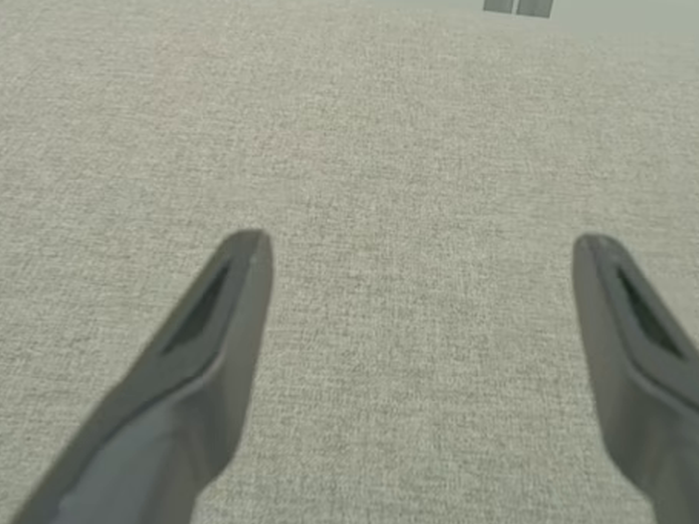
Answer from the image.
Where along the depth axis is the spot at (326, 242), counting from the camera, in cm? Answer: About 27.2 centimetres
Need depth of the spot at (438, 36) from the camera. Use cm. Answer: About 42.3 centimetres
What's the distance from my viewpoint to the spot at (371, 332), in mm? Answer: About 242 millimetres
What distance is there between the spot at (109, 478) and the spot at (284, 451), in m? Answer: About 0.147 metres
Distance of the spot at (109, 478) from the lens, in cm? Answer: About 7.0 centimetres
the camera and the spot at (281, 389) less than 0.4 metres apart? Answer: Yes
